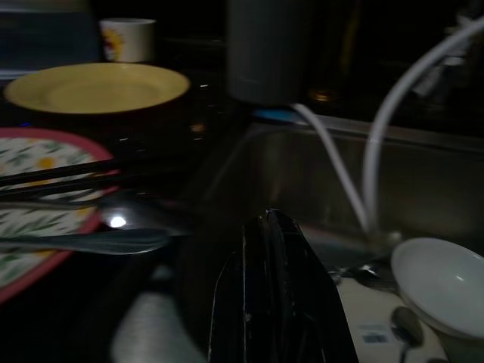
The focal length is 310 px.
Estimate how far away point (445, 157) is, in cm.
37.8
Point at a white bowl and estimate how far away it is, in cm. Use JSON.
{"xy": [442, 283], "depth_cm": 39.4}
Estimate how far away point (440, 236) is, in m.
0.418
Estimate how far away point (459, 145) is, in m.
0.382
